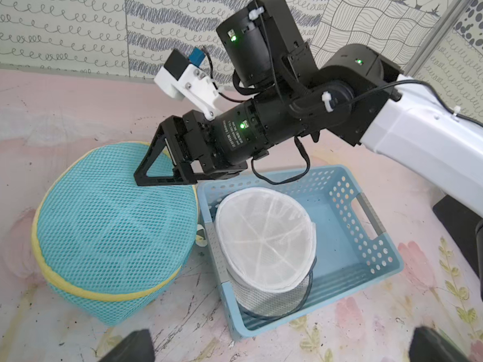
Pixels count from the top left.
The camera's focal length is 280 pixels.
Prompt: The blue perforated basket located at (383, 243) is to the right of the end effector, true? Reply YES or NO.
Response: YES.

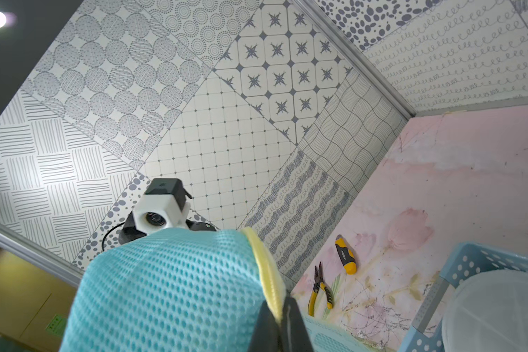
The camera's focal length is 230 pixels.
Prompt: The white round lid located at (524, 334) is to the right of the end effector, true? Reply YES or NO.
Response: YES.

